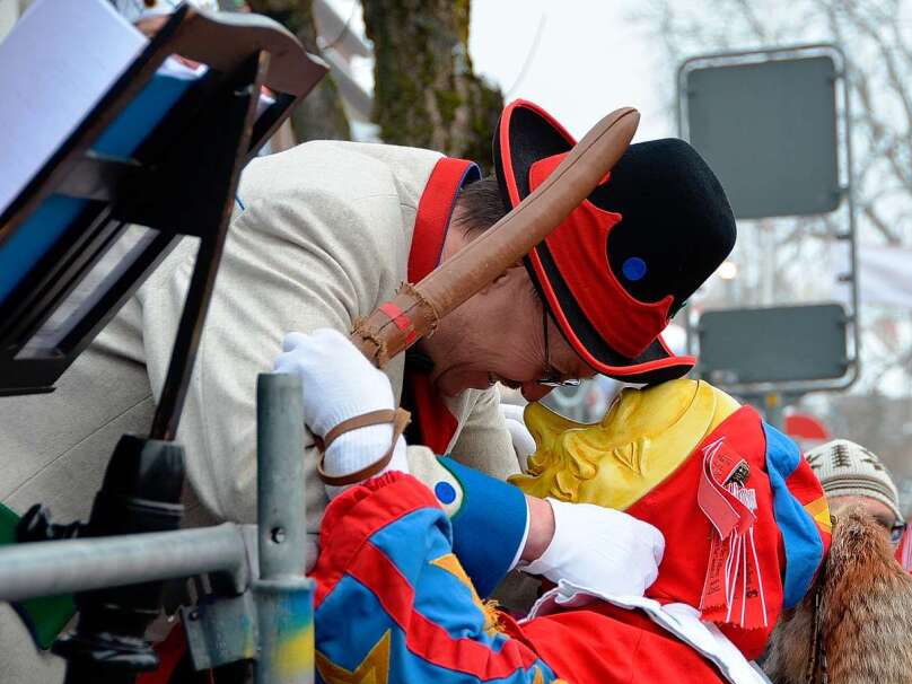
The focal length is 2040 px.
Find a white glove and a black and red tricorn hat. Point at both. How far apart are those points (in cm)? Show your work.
White glove: pixel (341, 399), depth ≈ 178.6 cm
Black and red tricorn hat: pixel (619, 243), depth ≈ 210.9 cm
Offset in the image plane ≈ 29.5 cm
Depth offset = 210.9 − 178.6 = 32.3 cm
Straight-line distance = √(offset in the image plane² + depth offset²) = √(29.5² + 32.3²) = 43.7 cm
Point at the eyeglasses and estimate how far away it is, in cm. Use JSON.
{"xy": [547, 369], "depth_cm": 219.5}
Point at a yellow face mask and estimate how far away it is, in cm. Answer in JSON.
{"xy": [621, 443], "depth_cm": 211.1}
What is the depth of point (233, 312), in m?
1.865
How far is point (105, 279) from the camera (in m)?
1.658
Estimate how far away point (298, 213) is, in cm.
192.6
